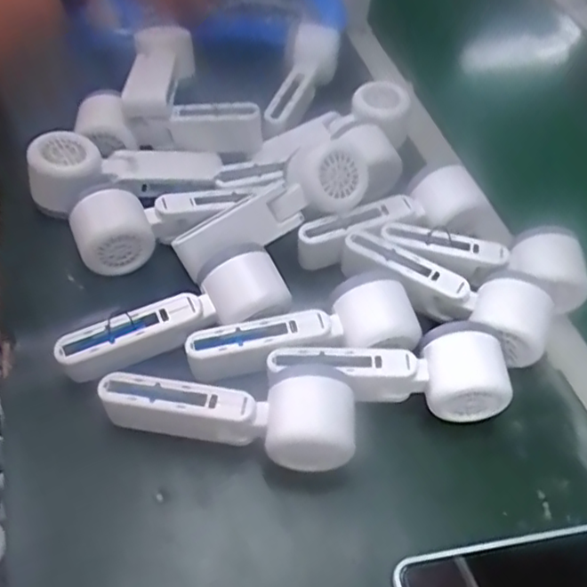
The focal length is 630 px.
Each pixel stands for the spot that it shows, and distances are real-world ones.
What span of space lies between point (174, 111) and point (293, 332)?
9.14 inches

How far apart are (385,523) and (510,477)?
10.1cm

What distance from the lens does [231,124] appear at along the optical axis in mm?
552

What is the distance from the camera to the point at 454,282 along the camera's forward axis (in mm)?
467

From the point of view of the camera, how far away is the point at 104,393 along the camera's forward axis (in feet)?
1.313

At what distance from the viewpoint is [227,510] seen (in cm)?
40.6

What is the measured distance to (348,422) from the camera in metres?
0.405

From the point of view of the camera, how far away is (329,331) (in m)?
0.444

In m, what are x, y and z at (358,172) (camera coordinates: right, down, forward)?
(0.052, -0.096, 0.501)

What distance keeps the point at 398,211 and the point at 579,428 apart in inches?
8.32

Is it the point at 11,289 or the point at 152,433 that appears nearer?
the point at 152,433

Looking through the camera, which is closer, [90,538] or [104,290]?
[90,538]

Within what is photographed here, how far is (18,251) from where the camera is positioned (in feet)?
1.653

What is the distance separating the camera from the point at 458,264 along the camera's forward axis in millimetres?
495

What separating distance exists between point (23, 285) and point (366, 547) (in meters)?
0.324

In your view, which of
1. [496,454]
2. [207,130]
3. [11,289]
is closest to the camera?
[496,454]

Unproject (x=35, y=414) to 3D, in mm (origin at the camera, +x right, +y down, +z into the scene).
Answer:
(-174, 81, 422)

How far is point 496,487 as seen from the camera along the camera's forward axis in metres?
0.428

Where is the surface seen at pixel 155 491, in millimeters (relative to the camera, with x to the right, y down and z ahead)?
(-90, 128, 405)

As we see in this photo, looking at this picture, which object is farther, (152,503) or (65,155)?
(65,155)

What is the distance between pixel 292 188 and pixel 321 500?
0.233 m

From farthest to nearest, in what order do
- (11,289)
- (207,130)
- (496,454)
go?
(207,130) > (11,289) > (496,454)

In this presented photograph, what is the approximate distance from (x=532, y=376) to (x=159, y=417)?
0.275 meters
